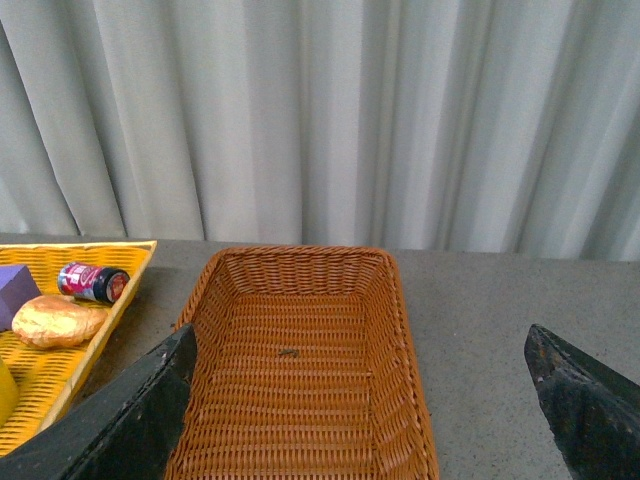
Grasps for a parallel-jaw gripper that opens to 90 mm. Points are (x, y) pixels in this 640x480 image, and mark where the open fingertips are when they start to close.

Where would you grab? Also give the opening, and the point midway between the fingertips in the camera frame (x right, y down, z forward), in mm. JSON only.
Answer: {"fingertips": [[41, 351], [93, 304]], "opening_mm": 84, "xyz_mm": [-294, 96, 463]}

